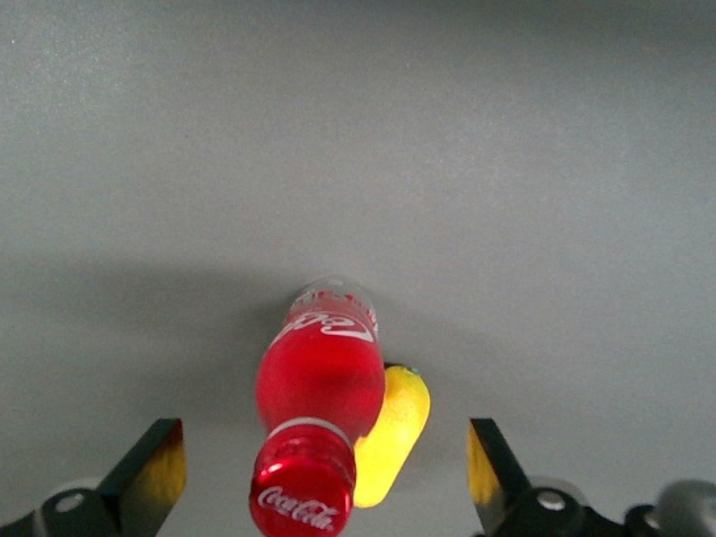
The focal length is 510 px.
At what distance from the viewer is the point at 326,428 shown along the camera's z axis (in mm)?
131

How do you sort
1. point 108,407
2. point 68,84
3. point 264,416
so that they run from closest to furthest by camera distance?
point 264,416 < point 68,84 < point 108,407

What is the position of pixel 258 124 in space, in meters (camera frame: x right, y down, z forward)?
(-0.057, -0.082, 0.284)

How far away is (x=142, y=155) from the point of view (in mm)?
285

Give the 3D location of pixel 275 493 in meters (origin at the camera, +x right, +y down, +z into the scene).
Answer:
(-0.019, 0.053, 0.119)

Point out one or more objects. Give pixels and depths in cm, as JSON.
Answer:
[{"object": "bottle", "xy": [318, 394], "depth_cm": 16.4}]

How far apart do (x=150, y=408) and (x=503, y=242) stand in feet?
0.769

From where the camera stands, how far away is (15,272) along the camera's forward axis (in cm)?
29.3

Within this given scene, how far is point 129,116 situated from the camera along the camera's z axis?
0.282 meters

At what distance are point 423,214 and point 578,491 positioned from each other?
7.92 inches

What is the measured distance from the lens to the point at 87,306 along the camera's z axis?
297 millimetres

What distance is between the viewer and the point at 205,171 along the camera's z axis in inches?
11.30

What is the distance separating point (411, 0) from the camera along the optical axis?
0.277 m

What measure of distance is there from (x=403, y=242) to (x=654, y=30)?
0.185 m

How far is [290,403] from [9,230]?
231 millimetres

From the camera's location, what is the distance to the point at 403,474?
31.7cm

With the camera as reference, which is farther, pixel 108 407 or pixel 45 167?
pixel 108 407

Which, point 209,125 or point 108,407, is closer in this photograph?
point 209,125
